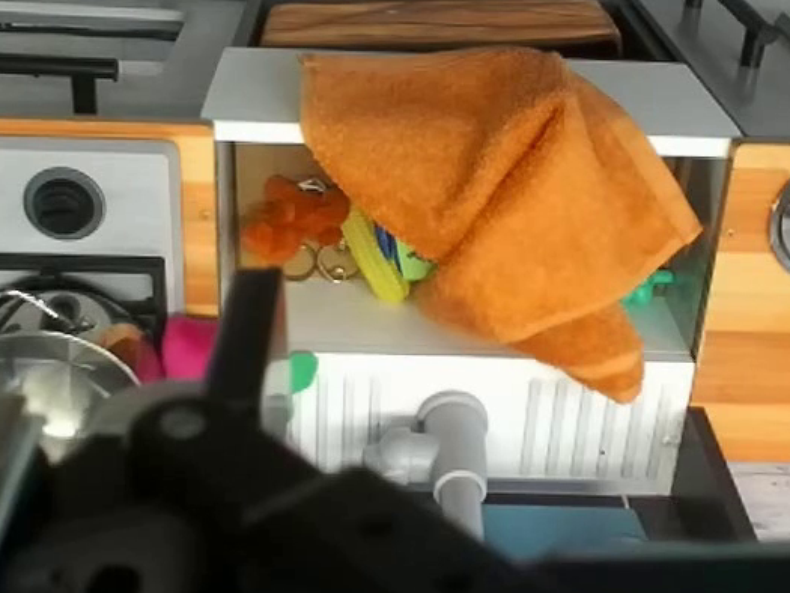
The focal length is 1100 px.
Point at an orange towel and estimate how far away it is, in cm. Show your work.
Pixel: (471, 143)
Edges: (303, 103), (664, 261)
Span in the image = √((664 - 303)² + (261 - 103)²) = 394 px
True span ≈ 25.5 cm
Distance from the camera = focal length · true span / span in the image = 1100 · 25.5 / 394 = 71.2 cm
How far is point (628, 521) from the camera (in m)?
0.81
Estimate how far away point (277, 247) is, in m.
0.81
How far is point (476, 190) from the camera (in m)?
0.69
